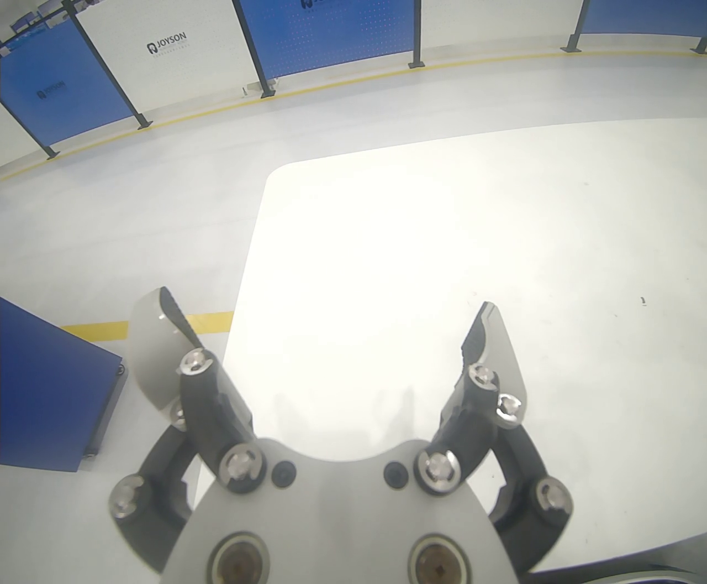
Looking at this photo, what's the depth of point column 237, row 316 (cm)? Close to 34 centimetres.
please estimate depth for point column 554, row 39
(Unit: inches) Point column 554, row 39 sits about 88 inches away.
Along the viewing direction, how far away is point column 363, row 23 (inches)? 89 inches from the camera.
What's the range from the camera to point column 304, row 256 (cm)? Looks like 39 centimetres.
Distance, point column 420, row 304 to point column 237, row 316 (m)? Somewhere around 0.23 metres.
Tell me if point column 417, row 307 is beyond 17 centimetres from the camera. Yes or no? Yes
